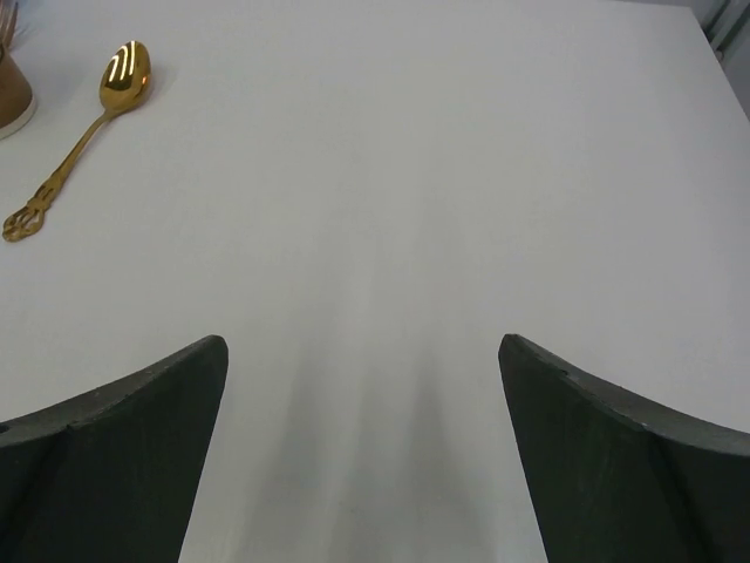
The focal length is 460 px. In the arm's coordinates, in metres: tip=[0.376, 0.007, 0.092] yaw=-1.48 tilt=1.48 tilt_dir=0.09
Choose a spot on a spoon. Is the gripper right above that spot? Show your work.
Spoon: at (124, 79)
Where the gripper would land: (360, 422)
Gap right in the image ≈ -0.163 m
Gap up in the image ≈ 0.220 m
Image right, in the arm's axes = (cos(yaw), sin(yaw)) = (cos(-1.48), sin(-1.48)) = (0.091, -0.996)
Image up, in the arm's axes = (-sin(yaw), cos(yaw)) = (0.996, 0.091)
Move = gap right × image right + gap up × image up = -0.163 × (0.091, -0.996) + 0.220 × (0.996, 0.091) = (0.204, 0.182) m
Goal = tip + move = (0.376, 0.007) + (0.204, 0.182) = (0.580, 0.189) m
Distance to move = √(0.204² + 0.182²) = 0.273 m
Lined up (within 0.02 m)? 0.273 ≥ 0.02, so no
